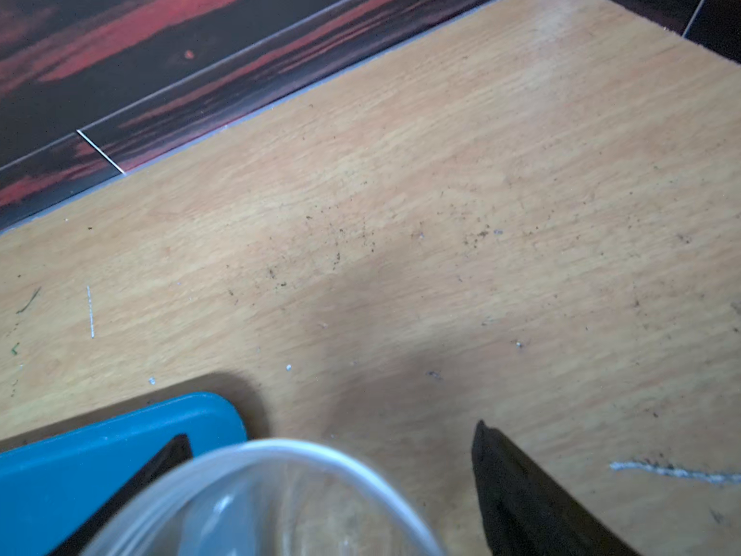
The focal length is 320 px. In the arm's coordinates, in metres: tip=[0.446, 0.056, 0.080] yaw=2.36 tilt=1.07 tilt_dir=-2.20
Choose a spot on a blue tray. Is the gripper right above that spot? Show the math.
Blue tray: pixel (8, 504)
Going straight down, the gripper lands at: (370, 466)
Offset right in the picture ≈ -0.212 m
Offset up in the picture ≈ -0.016 m
Picture right, in the arm's axes = (cos(yaw), sin(yaw)) = (cos(2.36), sin(2.36)) = (-0.710, 0.704)
Picture up, in the arm's axes = (-sin(yaw), cos(yaw)) = (-0.704, -0.710)
Move = offset right × picture right + offset up × picture up = -0.212 × (-0.710, 0.704) + (-0.016) × (-0.704, -0.710) = (0.162, -0.138) m
Target = tip + move = (0.446, 0.056) + (0.162, -0.138) = (0.608, -0.082) m
Length of the move = √(0.162² + (-0.138)²) = 0.213 m
Lined up (within 0.02 m)? 0.213 ≥ 0.02, so no
